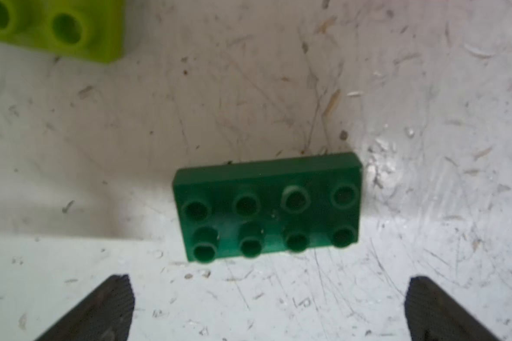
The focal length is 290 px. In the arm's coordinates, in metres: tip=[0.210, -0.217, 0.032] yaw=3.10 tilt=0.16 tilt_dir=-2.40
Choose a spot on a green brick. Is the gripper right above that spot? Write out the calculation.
Green brick: pixel (257, 207)
Where the gripper would land: (262, 242)
Gap right in the image ≈ -0.003 m
Gap up in the image ≈ 0.025 m
Image right, in the arm's axes = (cos(yaw), sin(yaw)) = (cos(3.10), sin(3.10)) = (-0.999, 0.042)
Image up, in the arm's axes = (-sin(yaw), cos(yaw)) = (-0.042, -0.999)
Move = gap right * image right + gap up * image up = -0.003 * (-0.999, 0.042) + 0.025 * (-0.042, -0.999) = (0.002, -0.025) m
New position = tip + move = (0.210, -0.217) + (0.002, -0.025) = (0.212, -0.242) m
Distance to move = sqrt(0.002^2 + (-0.025)^2) = 0.025 m
Lined up (within 0.02 m)? 0.025 >= 0.02, so no
